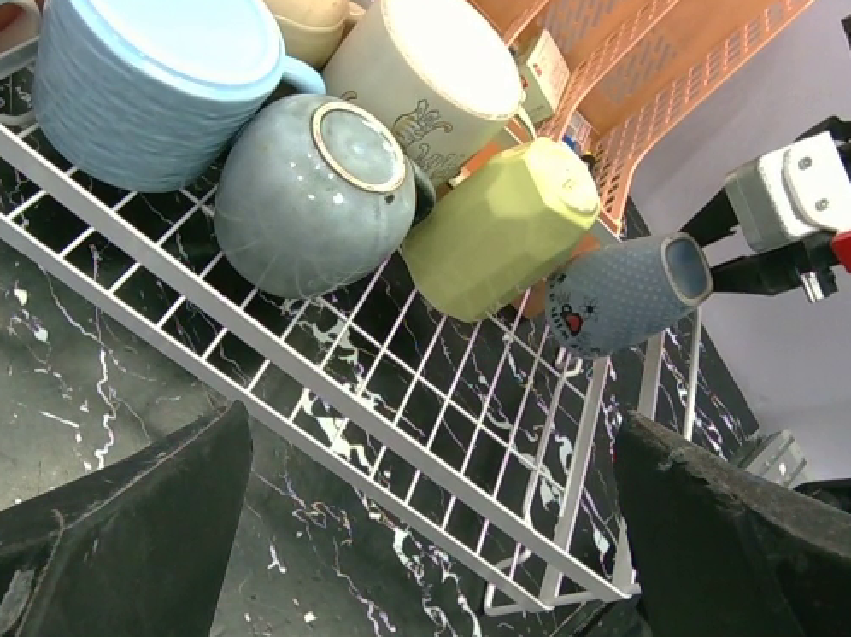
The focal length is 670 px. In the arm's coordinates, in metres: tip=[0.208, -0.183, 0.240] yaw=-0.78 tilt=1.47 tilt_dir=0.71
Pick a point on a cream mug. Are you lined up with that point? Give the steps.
Cream mug: pixel (424, 64)
Spot straight below the gripper: (122, 591)
Gap right in the picture ≈ 0.045 m
Gap up in the picture ≈ 0.242 m
Picture right, in the arm's axes = (cos(yaw), sin(yaw)) = (cos(-0.78), sin(-0.78)) = (0.711, -0.703)
Picture up, in the arm's axes = (-sin(yaw), cos(yaw)) = (0.703, 0.711)
Move = gap right × picture right + gap up × picture up = 0.045 × (0.711, -0.703) + 0.242 × (0.703, 0.711) = (0.202, 0.140) m
Target = tip + move = (0.208, -0.183) + (0.202, 0.140) = (0.410, -0.043) m
Distance to move = √(0.202² + 0.140²) = 0.246 m
Lined up (within 0.02 m)? 0.246 ≥ 0.02, so no
